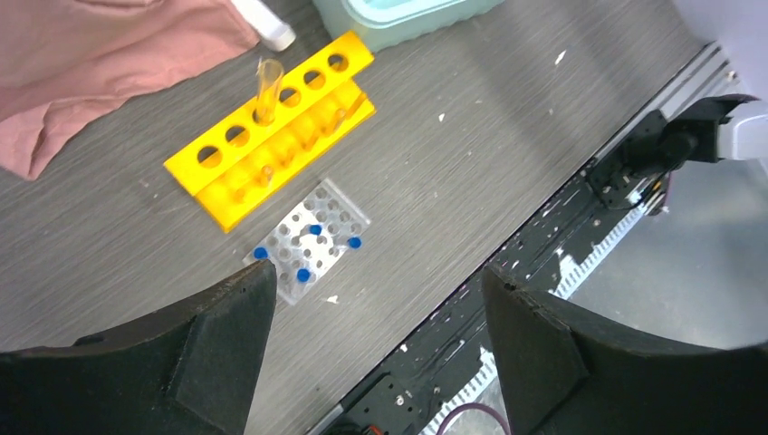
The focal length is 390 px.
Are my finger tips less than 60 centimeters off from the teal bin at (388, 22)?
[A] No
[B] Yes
[B] Yes
